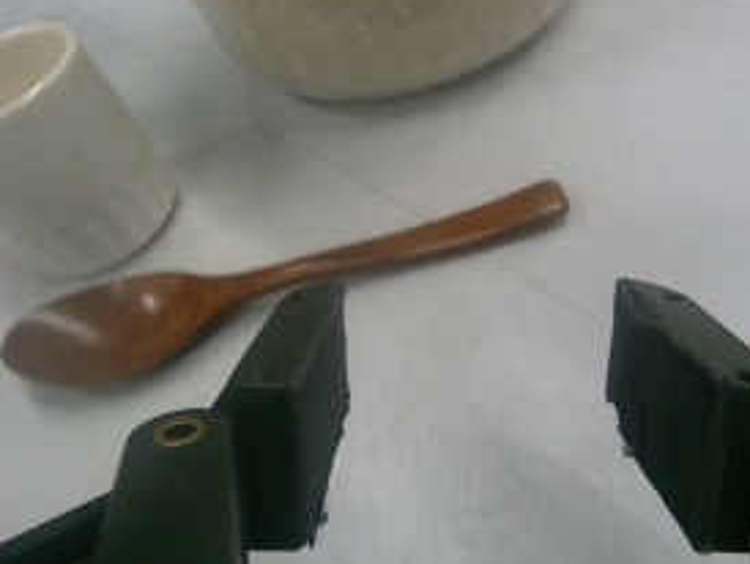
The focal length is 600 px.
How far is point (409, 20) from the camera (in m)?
0.20
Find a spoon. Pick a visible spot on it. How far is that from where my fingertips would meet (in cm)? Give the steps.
Where the fingertips would meet: at (473, 327), depth ≈ 11.2 cm
Spoon: at (258, 286), depth ≈ 19.8 cm
Ahead = object depth - fingertip depth = 19.8 - 11.2 = 8.6 cm
Right of the fingertips ≈ -6.4 cm
Down from the fingertips ≈ -0.9 cm
Straight-line distance = sqrt(ahead^2 + right^2 + down^2) = sqrt(8.6^2 + (-6.4)^2 + (-0.9)^2) = 10.8 cm
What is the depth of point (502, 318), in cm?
17.7
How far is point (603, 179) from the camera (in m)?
0.20
